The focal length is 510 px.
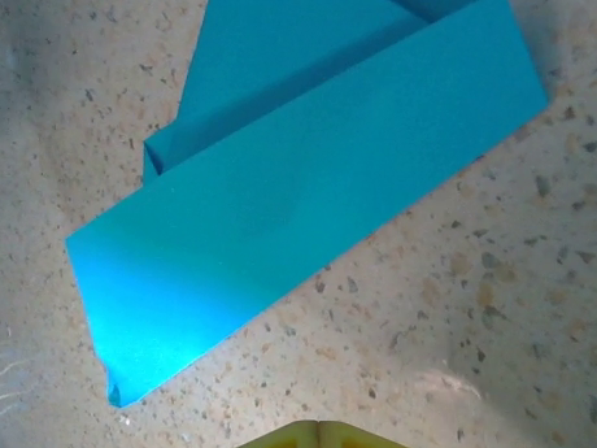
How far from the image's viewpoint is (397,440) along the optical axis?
0.111 meters

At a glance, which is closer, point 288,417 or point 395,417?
point 395,417

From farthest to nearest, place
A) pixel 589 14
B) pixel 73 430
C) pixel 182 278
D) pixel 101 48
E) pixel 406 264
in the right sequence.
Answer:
pixel 73 430 → pixel 101 48 → pixel 182 278 → pixel 406 264 → pixel 589 14

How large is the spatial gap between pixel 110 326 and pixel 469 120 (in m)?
0.108

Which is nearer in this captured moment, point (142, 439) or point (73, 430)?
point (142, 439)

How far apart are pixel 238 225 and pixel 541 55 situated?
0.064m

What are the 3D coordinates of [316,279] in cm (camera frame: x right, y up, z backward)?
(0.4, -1.3, -12.0)

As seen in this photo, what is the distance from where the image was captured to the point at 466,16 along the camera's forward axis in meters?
0.073

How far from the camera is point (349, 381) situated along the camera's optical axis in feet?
0.387

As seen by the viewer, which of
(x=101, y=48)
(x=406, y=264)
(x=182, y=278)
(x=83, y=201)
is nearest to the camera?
(x=406, y=264)

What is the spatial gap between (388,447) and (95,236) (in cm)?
7.9

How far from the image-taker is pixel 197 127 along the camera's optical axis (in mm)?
128

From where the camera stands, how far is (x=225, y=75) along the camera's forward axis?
4.64 inches

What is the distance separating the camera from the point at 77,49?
180mm

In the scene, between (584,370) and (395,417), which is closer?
(584,370)

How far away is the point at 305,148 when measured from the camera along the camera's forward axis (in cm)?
9.4

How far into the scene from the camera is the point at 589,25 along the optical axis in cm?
7.1

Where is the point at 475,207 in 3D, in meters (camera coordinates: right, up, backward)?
(0.031, 0.003, -0.088)

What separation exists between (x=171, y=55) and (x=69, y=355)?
0.181 m

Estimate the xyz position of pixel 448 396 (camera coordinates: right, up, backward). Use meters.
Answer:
(0.030, -0.035, -0.099)

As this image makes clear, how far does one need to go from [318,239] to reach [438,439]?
0.049 m

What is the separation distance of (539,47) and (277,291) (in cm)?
7.2

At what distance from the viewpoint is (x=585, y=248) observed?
0.250 feet
